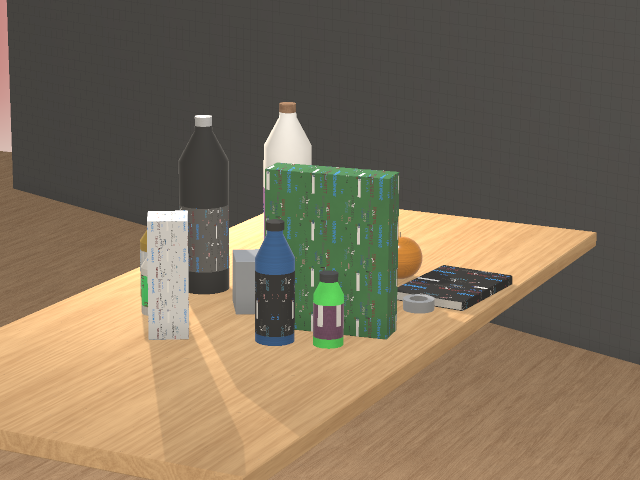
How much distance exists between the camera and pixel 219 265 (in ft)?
10.364

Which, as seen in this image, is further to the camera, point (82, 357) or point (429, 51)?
point (429, 51)

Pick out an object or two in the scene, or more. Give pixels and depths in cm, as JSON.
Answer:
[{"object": "box", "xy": [340, 239], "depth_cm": 289.4}]

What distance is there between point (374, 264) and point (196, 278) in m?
0.409

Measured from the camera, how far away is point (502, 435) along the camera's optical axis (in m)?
5.041

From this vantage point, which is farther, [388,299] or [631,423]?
[631,423]

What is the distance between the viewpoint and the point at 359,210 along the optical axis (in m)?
2.872

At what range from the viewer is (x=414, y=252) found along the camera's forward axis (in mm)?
3239

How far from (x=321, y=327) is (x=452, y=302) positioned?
1.054 ft

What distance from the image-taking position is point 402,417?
517.9 centimetres

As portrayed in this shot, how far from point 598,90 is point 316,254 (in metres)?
2.879

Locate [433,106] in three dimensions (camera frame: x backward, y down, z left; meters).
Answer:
(-6.133, -0.457, -0.389)

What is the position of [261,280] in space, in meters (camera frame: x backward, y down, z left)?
(-2.852, 0.065, 0.093)

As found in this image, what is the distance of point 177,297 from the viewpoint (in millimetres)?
2883

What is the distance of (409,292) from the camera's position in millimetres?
3124

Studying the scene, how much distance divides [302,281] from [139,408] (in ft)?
1.505

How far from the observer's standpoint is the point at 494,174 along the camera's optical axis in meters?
5.982

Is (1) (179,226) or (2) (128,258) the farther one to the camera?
(2) (128,258)
